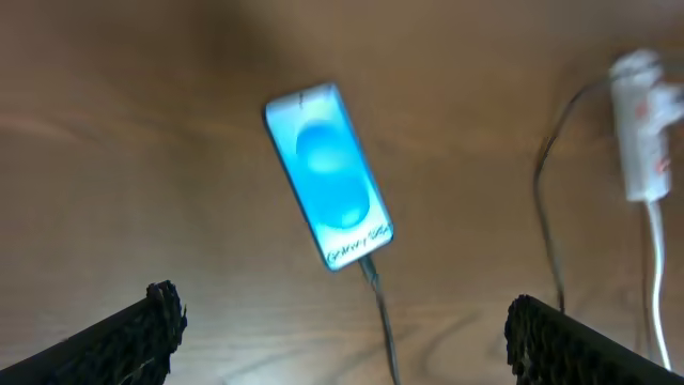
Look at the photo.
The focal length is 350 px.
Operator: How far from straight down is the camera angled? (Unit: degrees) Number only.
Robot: 22
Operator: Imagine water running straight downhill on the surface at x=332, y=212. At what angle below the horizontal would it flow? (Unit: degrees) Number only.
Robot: 2
